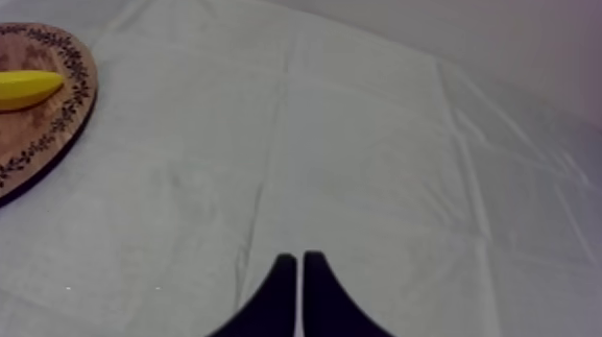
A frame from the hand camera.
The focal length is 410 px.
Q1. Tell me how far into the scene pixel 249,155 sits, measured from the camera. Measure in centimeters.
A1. roughly 36.8 cm

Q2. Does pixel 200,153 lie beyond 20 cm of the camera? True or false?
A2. true

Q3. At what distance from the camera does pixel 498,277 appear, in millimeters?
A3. roughly 332 mm

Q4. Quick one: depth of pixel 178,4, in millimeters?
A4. roughly 538 mm

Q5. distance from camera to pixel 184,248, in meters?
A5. roughly 0.286 m

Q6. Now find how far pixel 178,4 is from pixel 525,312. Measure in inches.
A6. roughly 22.7 in

